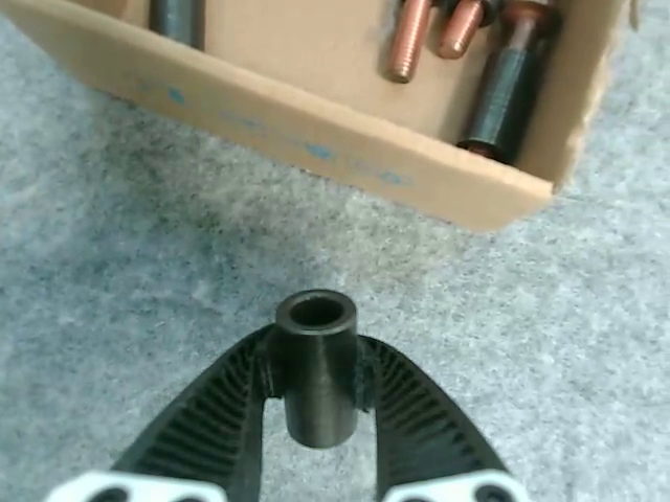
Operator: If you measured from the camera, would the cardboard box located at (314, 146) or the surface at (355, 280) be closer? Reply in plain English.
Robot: Looks like the cardboard box located at (314, 146).
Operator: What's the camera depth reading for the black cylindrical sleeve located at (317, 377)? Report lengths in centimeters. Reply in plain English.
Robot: 11.0 centimeters.
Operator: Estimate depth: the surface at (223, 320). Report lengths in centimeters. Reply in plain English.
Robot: It's roughly 15.8 centimeters from the lens.
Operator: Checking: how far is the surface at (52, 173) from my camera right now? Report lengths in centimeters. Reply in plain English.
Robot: It's 16.3 centimeters away.
